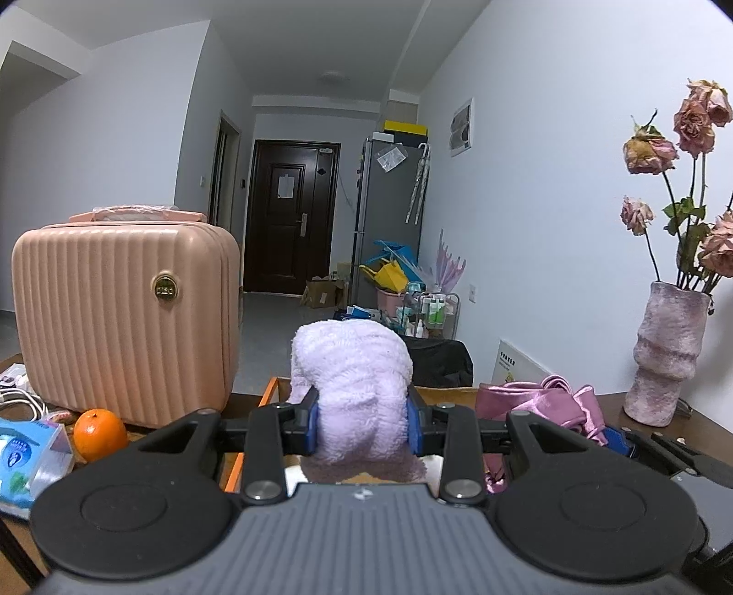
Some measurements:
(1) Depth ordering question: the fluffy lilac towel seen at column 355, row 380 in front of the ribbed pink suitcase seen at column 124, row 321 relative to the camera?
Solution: Yes
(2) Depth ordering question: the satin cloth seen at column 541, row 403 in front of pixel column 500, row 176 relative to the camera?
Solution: Yes
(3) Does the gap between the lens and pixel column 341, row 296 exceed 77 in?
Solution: Yes
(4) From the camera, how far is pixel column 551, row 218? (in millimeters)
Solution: ~1099 mm
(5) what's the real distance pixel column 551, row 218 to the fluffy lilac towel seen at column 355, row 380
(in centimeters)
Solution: ~124.0 cm
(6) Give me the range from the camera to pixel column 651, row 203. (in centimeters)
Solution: ~61.7 cm
